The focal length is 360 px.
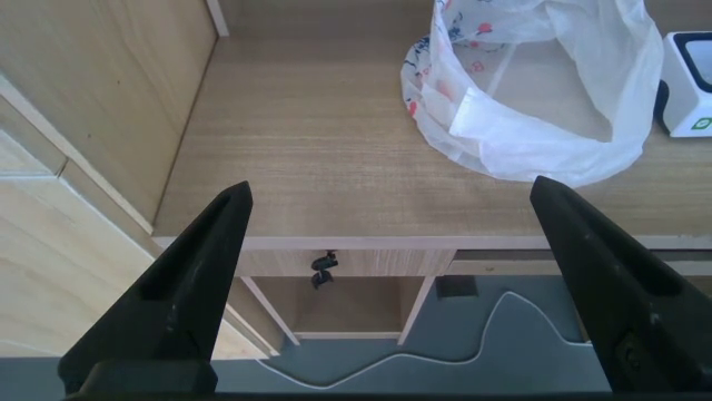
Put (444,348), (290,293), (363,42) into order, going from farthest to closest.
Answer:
(444,348), (290,293), (363,42)

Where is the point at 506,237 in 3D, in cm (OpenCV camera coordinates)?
(14.3, 2.5, 35.3)

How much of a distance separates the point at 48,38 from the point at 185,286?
264 millimetres

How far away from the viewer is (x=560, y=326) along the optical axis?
989 mm

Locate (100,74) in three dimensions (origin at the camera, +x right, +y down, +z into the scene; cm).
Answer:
(-20.6, -11.0, 28.7)

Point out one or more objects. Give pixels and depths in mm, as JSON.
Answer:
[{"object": "bag", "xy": [534, 100], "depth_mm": 451}]

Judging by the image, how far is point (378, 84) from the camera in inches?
18.37

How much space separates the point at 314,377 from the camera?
0.91 metres

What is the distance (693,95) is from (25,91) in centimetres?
59.3

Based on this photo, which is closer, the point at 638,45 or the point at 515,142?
the point at 515,142

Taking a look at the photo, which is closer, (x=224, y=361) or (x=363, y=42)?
(x=363, y=42)

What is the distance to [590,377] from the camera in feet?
3.04

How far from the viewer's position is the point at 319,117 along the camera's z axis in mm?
434

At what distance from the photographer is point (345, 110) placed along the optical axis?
440 mm

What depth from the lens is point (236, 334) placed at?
67.0cm

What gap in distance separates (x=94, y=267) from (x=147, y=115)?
0.585 feet

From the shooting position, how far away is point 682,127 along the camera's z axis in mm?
408

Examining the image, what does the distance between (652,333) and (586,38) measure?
0.50m
